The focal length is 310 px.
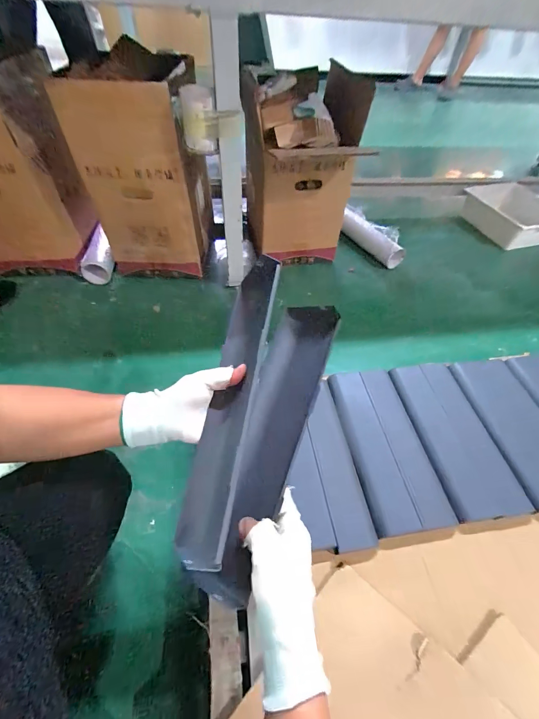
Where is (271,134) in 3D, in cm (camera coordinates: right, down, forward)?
(0.7, -62.2, 85.9)

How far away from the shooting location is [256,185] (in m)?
1.284

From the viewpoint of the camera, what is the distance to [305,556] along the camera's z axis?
291 mm

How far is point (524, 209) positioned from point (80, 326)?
2130mm

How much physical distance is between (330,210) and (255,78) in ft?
1.353

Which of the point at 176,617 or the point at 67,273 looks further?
the point at 67,273

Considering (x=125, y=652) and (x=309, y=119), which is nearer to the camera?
(x=125, y=652)

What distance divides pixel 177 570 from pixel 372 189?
156.2 centimetres

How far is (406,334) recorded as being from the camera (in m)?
1.034

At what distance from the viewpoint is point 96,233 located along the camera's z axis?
3.420 feet

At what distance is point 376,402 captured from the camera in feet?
2.515

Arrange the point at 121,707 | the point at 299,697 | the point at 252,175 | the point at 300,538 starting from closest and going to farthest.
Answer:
1. the point at 299,697
2. the point at 300,538
3. the point at 121,707
4. the point at 252,175

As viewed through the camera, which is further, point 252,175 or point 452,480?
point 252,175

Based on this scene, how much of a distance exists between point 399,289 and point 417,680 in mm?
1044

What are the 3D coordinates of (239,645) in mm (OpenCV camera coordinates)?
(-42, 402, 441)

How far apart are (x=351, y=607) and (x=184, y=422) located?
1.241 feet

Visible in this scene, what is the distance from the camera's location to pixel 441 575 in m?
0.498

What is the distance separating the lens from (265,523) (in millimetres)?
291

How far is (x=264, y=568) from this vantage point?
0.269 metres

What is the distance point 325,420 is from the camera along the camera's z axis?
0.618 meters

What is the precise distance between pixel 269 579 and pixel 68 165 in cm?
111.9

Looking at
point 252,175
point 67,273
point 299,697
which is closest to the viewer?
point 299,697

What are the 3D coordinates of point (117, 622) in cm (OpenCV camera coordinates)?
(-26.0, 44.9, 53.7)
